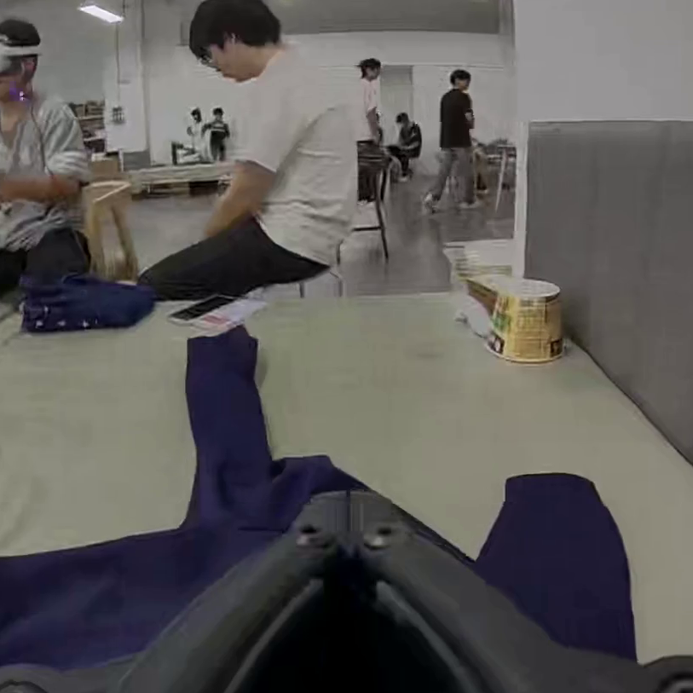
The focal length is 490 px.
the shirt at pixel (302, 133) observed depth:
111.1cm
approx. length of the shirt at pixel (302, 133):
47.5cm
